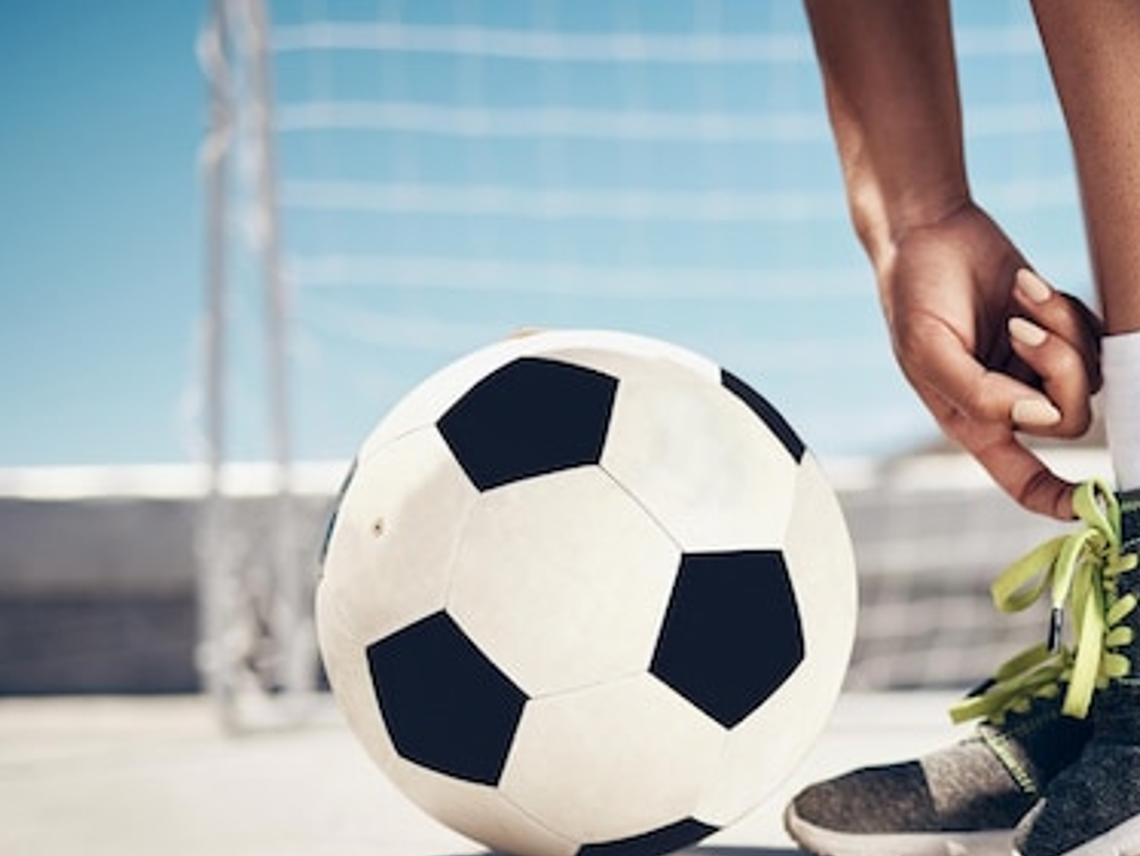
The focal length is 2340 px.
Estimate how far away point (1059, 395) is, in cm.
102.4
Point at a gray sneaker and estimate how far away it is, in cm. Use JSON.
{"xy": [1049, 741], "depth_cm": 104.3}
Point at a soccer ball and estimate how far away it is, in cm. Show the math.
Location: (585, 594)
Edge pixels: (346, 490), (829, 710)
Apparent size = sqrt((829 - 346)^2 + (710 - 490)^2) = 531 px
True size ≈ 22.0 cm
Depth = focal length * true size / apparent size = 2340 * 22.0 / 531 = 96.9 cm
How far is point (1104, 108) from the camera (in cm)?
95.7
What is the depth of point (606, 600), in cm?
95.2
